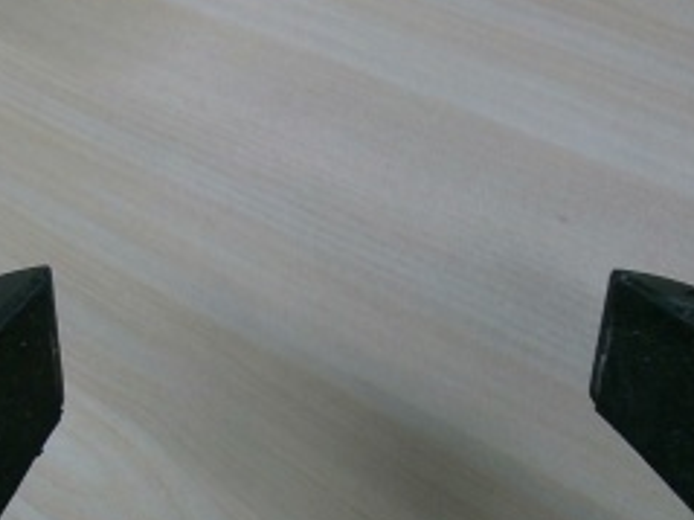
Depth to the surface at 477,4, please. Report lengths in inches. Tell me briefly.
From where the picture was taken, the surface at 477,4 is about 7.2 inches away.
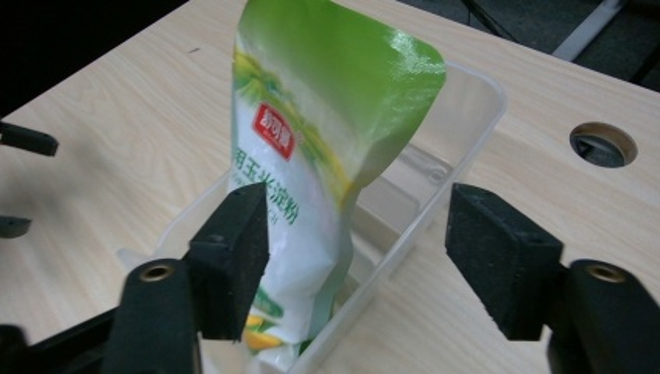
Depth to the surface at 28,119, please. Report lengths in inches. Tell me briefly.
From where the picture was taken, the surface at 28,119 is about 16.0 inches away.
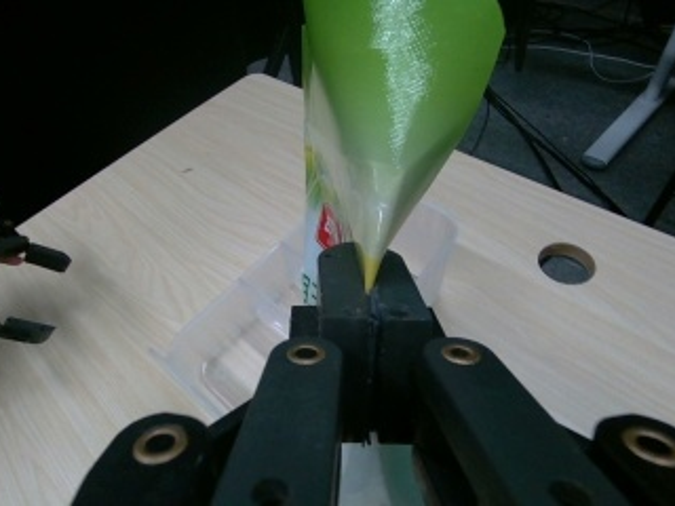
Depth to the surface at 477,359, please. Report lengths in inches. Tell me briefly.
From where the picture was taken, the surface at 477,359 is about 2.8 inches away.
